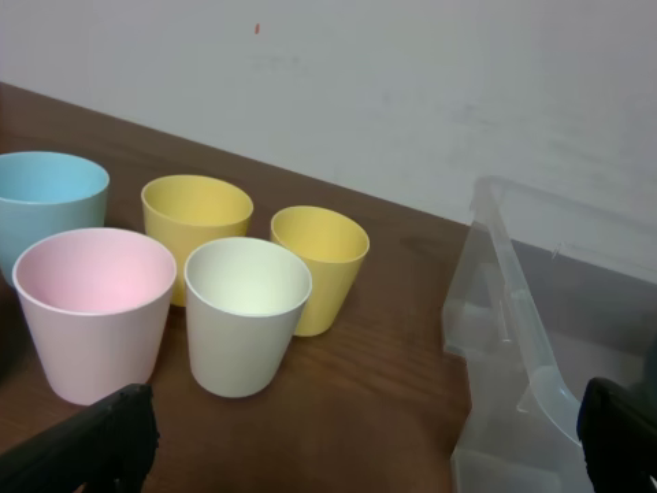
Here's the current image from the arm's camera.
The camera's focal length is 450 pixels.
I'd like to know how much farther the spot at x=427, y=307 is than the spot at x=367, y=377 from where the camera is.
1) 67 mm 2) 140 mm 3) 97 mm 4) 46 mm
3)
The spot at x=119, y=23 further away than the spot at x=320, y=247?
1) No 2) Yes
2)
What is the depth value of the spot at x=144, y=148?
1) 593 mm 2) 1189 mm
1)
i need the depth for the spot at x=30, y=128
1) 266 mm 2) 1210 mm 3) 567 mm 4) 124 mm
3)
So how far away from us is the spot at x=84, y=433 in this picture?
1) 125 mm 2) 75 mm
2)
